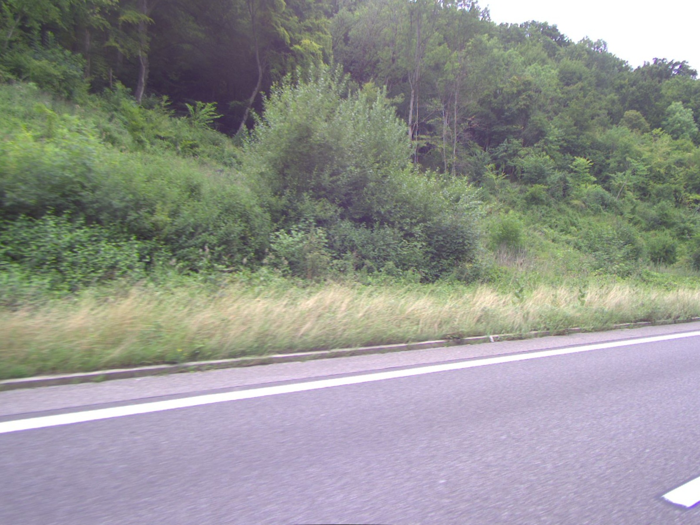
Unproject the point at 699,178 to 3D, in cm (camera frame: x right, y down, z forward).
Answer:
(5934, -1376, 7410)

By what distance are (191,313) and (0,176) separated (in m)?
5.23

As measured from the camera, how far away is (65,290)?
770 centimetres

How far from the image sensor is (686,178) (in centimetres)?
7361

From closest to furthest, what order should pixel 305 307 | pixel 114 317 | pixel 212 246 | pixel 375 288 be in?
pixel 114 317
pixel 305 307
pixel 212 246
pixel 375 288

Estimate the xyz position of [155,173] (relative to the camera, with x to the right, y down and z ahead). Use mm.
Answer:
(-5308, -2320, 11696)

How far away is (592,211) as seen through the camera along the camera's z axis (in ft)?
204

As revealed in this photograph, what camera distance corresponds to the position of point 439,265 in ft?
51.7

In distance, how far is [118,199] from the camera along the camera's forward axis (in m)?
9.38

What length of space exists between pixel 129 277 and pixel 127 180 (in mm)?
2721

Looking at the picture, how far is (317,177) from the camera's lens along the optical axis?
14.9 metres

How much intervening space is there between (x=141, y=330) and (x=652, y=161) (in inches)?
3450

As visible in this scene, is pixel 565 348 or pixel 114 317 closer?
pixel 114 317

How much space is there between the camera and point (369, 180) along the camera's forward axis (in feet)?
48.2

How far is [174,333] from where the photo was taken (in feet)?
20.3

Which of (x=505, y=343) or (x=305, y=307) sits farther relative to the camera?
(x=505, y=343)

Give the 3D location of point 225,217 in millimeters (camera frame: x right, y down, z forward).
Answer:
(-3175, -1117, 10991)

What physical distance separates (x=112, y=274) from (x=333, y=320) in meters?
4.46

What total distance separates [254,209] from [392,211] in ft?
19.4

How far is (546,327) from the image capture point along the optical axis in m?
10.3

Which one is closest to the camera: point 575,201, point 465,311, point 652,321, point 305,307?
point 305,307

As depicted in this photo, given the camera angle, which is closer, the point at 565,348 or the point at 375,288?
the point at 565,348

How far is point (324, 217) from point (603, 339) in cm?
883
